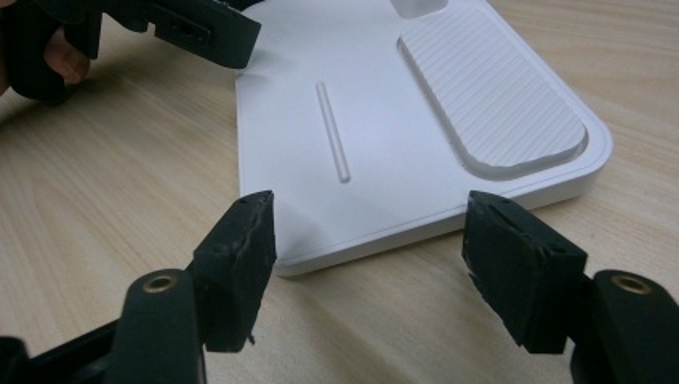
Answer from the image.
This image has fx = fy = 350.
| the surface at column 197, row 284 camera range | 66 mm |
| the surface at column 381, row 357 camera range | 101 mm |
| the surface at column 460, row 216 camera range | 95 mm |
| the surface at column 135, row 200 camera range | 153 mm |
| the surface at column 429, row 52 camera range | 140 mm |
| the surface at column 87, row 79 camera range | 220 mm |
